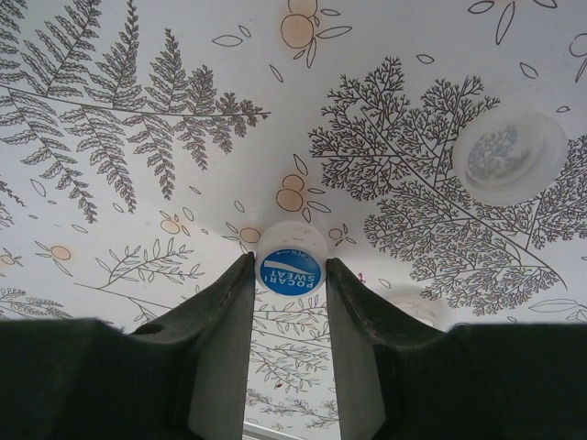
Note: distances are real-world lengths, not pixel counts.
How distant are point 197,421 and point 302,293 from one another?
81mm

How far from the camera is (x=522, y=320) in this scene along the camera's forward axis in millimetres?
172

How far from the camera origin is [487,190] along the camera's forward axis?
13.1 centimetres

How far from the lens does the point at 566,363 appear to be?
3.2 centimetres

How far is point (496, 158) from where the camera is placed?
0.13 meters

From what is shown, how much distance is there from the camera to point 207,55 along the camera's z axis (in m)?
0.12

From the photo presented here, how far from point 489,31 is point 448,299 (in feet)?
0.37

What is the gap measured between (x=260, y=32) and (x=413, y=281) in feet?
0.39

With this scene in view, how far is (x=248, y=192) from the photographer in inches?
5.59

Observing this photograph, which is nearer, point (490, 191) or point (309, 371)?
point (490, 191)

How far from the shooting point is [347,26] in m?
0.11

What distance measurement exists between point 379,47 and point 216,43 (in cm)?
5.1

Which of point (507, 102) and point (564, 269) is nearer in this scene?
point (507, 102)

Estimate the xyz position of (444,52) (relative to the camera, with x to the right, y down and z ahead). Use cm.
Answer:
(4.7, -5.2, 11.2)

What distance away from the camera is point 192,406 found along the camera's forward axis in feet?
0.20

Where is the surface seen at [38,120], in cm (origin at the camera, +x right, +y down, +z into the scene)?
(-9.3, -3.6, 13.0)

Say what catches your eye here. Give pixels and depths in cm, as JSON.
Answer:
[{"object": "table", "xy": [138, 74], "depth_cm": 12.0}, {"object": "whitish-blue cap", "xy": [291, 264], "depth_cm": 13.7}, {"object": "white cap", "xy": [511, 159], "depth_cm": 12.9}]
